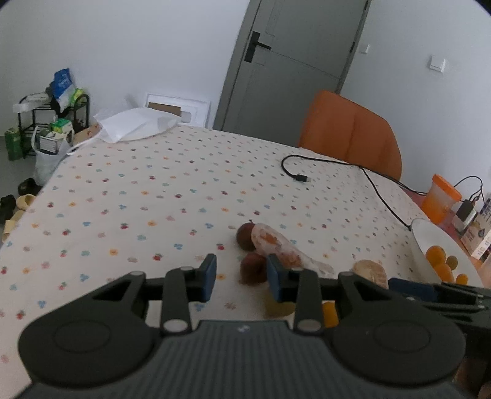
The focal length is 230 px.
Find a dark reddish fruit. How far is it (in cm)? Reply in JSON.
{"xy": [244, 241], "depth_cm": 19.6}
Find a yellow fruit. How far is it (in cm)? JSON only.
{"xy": [435, 255], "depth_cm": 23.8}
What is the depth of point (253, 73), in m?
1.387
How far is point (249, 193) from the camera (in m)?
0.282
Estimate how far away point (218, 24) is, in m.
1.148
